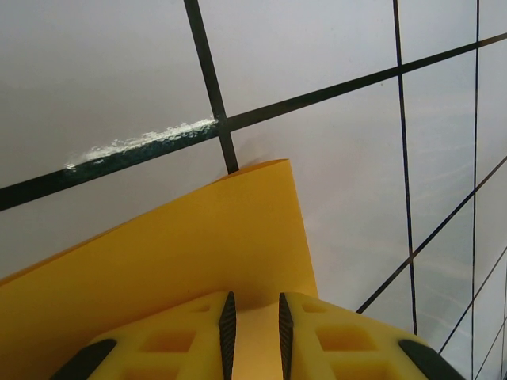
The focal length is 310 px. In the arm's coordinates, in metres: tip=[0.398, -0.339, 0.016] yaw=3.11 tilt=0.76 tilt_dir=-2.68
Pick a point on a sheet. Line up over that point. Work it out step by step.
Sheet: at (198, 245)
Where the gripper would land: (245, 299)
Gap right in the picture ≈ -0.016 m
Gap up in the picture ≈ 0.022 m
Picture right, in the arm's axes = (cos(yaw), sin(yaw)) = (cos(3.11), sin(3.11)) = (-1.000, 0.032)
Picture up, in the arm's axes = (-sin(yaw), cos(yaw)) = (-0.032, -1.000)
Move = gap right * picture right + gap up * picture up = -0.016 * (-1.000, 0.032) + 0.022 * (-0.032, -1.000) = (0.015, -0.023) m
Goal = tip + move = (0.398, -0.339) + (0.015, -0.023) = (0.413, -0.362) m
Distance to move = sqrt(0.015^2 + (-0.023)^2) = 0.027 m
Lined up before moving (within 0.02 m)? 0.027 >= 0.02, so no
